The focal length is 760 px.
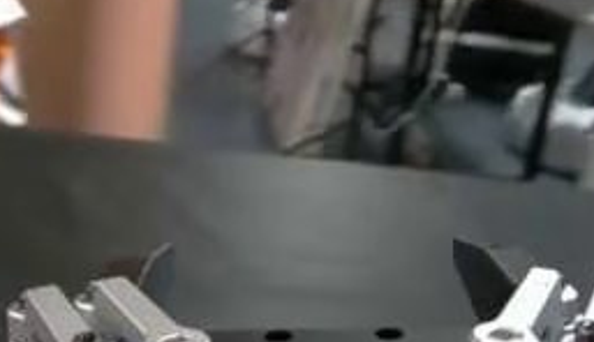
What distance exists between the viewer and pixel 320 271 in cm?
47.5

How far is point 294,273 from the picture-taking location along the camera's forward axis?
18.26 inches

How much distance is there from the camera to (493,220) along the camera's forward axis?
611 mm

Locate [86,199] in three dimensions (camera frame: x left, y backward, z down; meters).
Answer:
(0.134, -0.487, 0.018)

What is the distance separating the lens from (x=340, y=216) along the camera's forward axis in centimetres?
55.4

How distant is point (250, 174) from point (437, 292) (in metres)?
0.177

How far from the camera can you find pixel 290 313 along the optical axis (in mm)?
422

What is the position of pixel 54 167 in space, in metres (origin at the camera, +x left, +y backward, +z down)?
(0.165, -0.517, -0.003)

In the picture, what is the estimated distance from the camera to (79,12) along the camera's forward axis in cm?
166.6

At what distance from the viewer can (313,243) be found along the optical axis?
505mm

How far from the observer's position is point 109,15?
5.100ft

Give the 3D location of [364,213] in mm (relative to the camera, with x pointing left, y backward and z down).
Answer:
(-49, -568, 30)

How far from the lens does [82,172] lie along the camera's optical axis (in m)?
0.520
